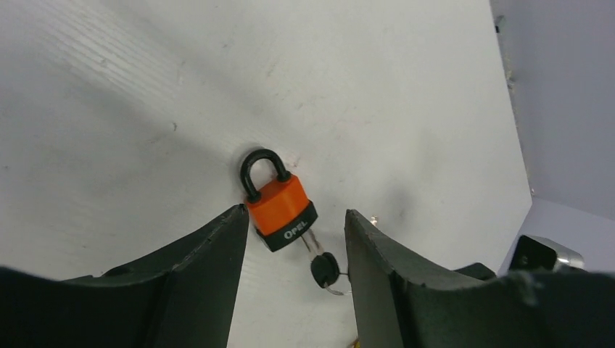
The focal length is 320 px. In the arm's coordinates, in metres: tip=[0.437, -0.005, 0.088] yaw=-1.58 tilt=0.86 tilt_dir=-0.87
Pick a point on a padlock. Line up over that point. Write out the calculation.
Padlock: pixel (281, 206)
Going straight down, the gripper lands at: (220, 171)
Error right in the picture ~ 0.032 m
Error up in the picture ~ -0.028 m
Picture right, in the arm's axes = (cos(yaw), sin(yaw)) = (cos(-1.58), sin(-1.58)) = (-0.009, -1.000)
Picture up, in the arm's axes = (-sin(yaw), cos(yaw)) = (1.000, -0.009)
Move = error right * picture right + error up * picture up = 0.032 * (-0.009, -1.000) + (-0.028) * (1.000, -0.009) = (-0.028, -0.032) m
Target = tip + move = (0.437, -0.005) + (-0.028, -0.032) = (0.409, -0.037) m
Distance to move = sqrt((-0.028)**2 + (-0.032)**2) = 0.043 m
Already lined up (within 0.02 m)? 0.043 >= 0.02, so no
